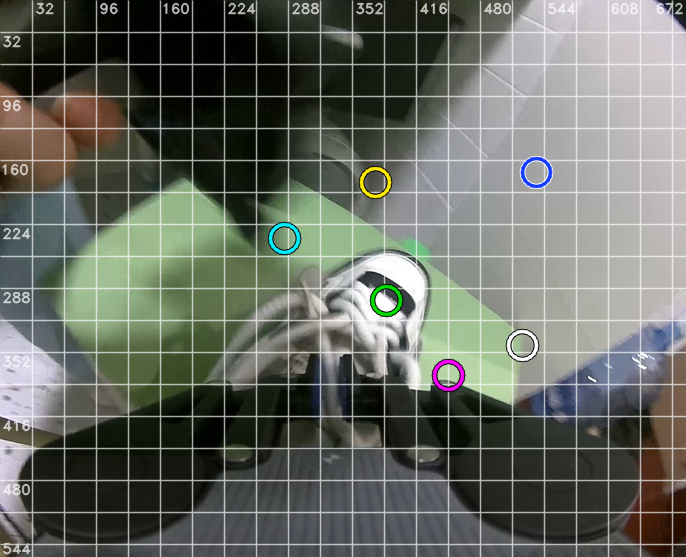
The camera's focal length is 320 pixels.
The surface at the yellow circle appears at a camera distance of 59 centimeters.
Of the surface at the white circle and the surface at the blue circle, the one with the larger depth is the surface at the white circle.
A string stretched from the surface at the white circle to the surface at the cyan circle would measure 33 centimeters.
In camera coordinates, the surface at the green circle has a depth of 20 centimeters.
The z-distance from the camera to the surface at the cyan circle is 33 centimeters.
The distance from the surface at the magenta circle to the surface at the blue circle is 26 centimeters.
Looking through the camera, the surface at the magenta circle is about 29 centimeters away.
